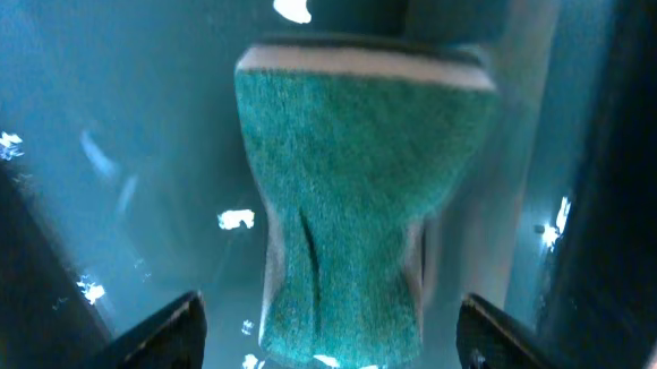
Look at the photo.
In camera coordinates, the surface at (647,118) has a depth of 8.3 centimeters.
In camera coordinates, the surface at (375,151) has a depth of 7.8 centimeters.
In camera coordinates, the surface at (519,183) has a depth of 10.9 centimeters.
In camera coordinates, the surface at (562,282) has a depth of 12.0 centimeters.
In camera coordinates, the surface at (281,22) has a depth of 8.9 centimeters.
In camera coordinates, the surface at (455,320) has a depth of 14.1 centimeters.
